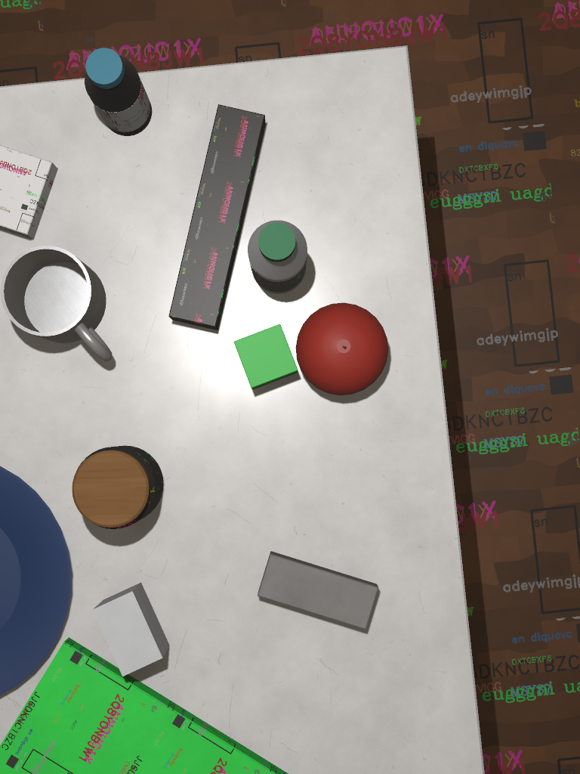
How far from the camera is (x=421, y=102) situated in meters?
1.780

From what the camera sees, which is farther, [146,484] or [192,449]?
[192,449]

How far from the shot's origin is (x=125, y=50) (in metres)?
1.783

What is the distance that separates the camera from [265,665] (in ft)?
3.526

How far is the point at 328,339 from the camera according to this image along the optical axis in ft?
3.317

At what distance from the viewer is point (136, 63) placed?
1782mm

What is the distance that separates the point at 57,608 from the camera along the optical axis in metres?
1.062

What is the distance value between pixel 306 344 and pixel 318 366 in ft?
0.074

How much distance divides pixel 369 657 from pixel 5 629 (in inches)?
13.17

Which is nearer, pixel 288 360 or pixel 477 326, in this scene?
pixel 288 360

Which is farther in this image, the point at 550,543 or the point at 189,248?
the point at 550,543

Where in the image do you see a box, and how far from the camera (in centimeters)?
(217,217), 105.3 centimeters

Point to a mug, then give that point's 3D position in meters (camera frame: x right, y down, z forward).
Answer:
(55,297), at (-0.217, -0.083, 1.083)

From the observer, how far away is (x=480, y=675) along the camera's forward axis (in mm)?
1748

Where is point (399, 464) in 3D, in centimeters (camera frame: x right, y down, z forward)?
(10.2, 7.2, 108.1)

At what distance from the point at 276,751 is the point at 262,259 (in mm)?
452

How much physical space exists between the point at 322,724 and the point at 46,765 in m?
0.251

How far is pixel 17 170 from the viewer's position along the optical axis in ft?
3.486

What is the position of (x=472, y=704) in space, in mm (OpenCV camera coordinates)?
(167, 291, 1073)
